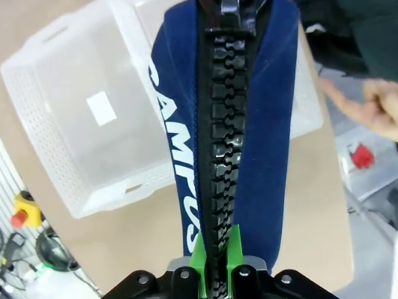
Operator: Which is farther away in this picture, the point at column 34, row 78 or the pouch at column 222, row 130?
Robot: It would be the point at column 34, row 78.
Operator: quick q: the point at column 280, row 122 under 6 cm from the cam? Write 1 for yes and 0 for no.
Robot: 0
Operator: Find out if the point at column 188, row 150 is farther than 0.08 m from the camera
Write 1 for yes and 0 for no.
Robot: 1
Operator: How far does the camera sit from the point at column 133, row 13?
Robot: The point at column 133, row 13 sits about 37.2 cm away.
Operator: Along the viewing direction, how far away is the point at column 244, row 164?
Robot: The point at column 244, row 164 sits about 12.8 cm away.
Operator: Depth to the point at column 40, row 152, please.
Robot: The point at column 40, row 152 sits about 38.3 cm away.
